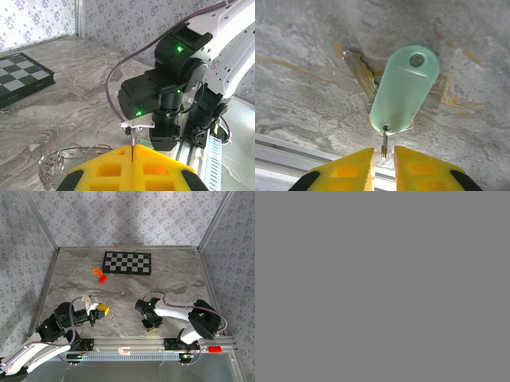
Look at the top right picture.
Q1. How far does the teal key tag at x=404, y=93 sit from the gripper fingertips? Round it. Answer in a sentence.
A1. That's about 4 cm.

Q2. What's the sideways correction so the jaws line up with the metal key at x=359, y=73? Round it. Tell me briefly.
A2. 1 cm to the left, roughly.

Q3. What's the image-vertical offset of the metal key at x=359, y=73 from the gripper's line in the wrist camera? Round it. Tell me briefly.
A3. Approximately 5 cm up.

